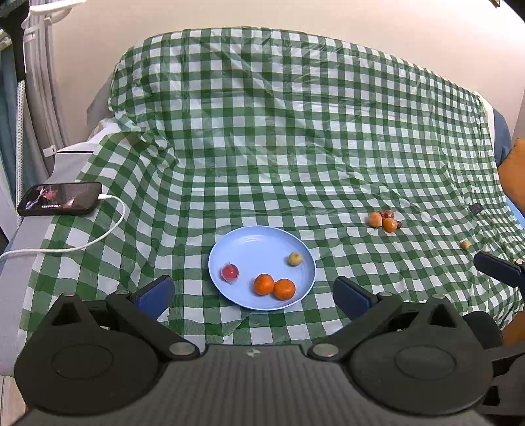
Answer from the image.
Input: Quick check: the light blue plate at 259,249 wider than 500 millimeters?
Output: No
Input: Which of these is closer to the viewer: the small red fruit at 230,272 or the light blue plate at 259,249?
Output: The small red fruit
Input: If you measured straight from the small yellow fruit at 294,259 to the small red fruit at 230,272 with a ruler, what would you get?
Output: 127 millimeters
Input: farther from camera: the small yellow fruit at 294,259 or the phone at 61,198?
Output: The small yellow fruit
